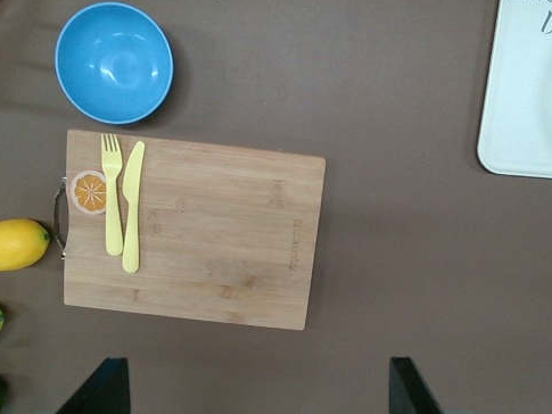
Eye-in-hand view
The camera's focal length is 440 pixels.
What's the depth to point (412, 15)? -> approx. 53.8 centimeters
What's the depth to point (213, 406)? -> approx. 64.3 centimeters
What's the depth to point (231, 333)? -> approx. 62.1 centimeters
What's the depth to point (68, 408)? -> approx. 11.9 centimeters
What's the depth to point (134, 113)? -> approx. 53.7 centimeters
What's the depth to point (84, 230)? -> approx. 58.4 centimeters
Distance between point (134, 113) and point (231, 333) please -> approx. 32.2 centimeters
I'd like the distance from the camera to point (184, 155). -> approx. 56.5 centimeters
